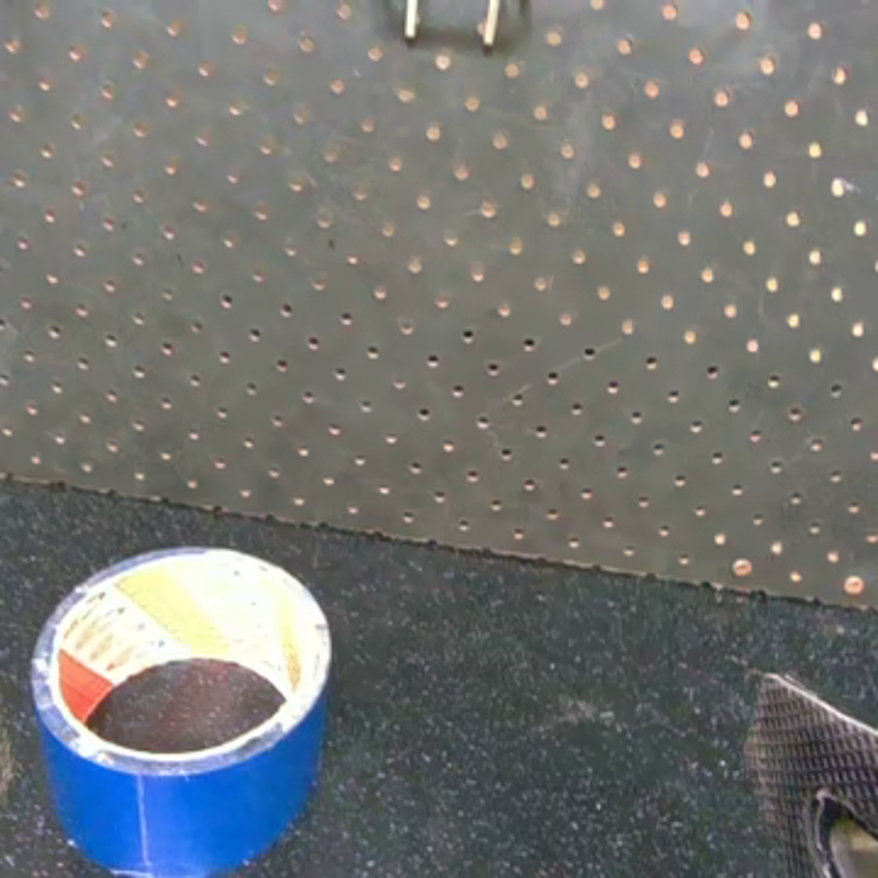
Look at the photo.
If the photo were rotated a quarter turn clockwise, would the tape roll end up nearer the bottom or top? top
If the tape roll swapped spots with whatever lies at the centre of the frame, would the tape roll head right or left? right
